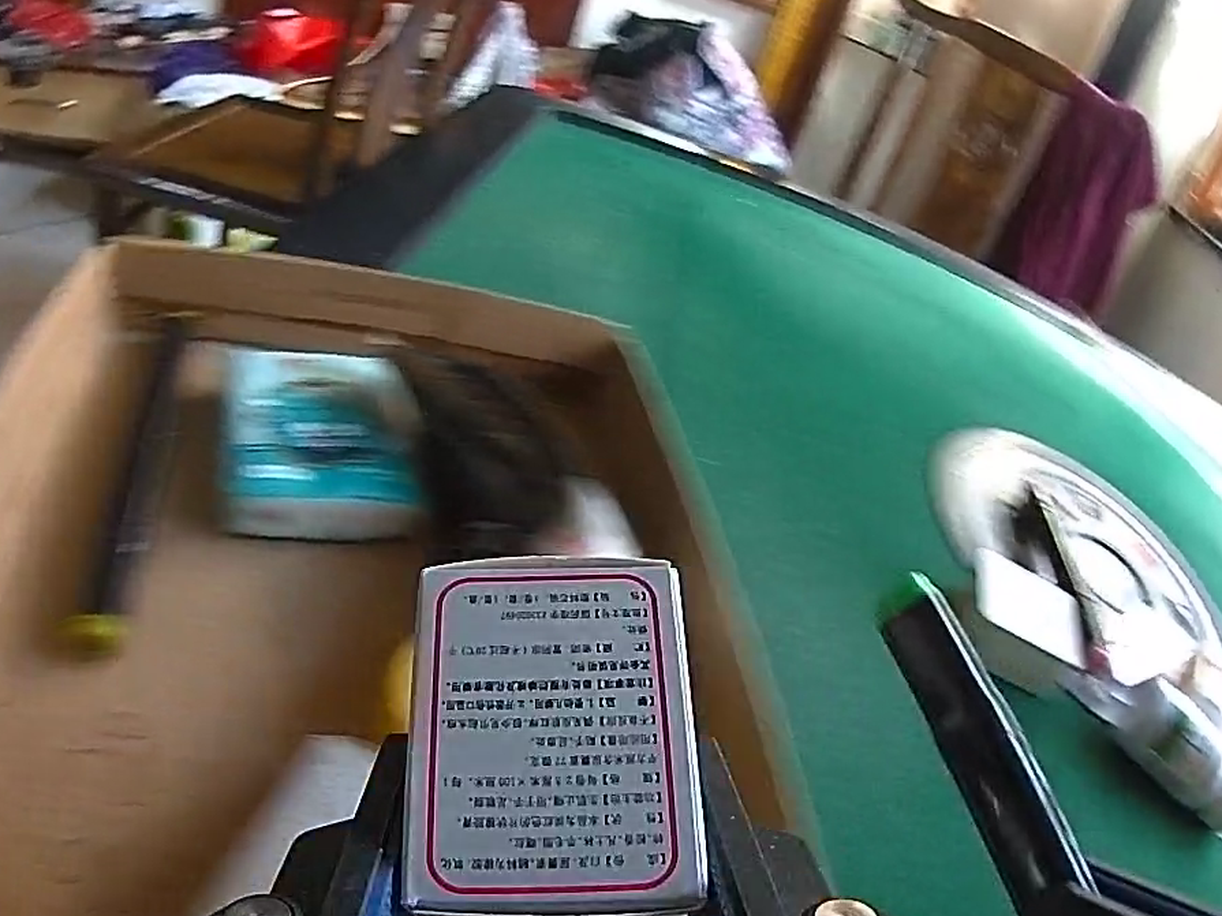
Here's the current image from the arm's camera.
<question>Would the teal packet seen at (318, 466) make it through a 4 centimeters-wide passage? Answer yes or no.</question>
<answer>no</answer>
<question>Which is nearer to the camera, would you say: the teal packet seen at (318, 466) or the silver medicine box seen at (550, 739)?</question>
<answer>the silver medicine box</answer>
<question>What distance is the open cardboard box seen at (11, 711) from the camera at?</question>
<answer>approx. 17.0 centimeters</answer>
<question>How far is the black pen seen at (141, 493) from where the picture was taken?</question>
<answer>approx. 21.3 centimeters</answer>
